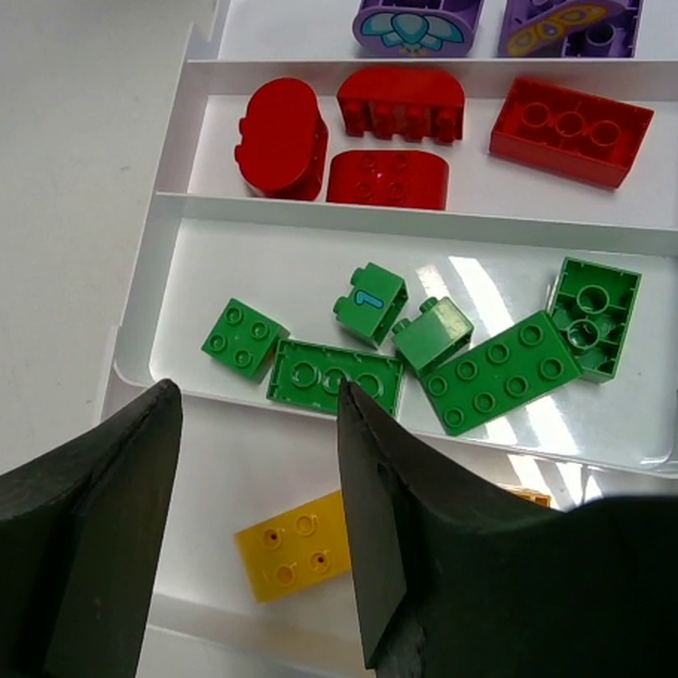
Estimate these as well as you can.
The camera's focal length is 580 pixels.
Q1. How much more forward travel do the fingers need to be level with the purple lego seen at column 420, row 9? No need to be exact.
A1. 22 cm

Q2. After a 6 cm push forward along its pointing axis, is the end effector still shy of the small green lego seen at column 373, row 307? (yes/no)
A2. yes

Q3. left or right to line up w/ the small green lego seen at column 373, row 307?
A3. right

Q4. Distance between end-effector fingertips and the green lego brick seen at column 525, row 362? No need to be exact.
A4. 15 cm

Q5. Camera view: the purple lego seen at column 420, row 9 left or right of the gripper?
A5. right

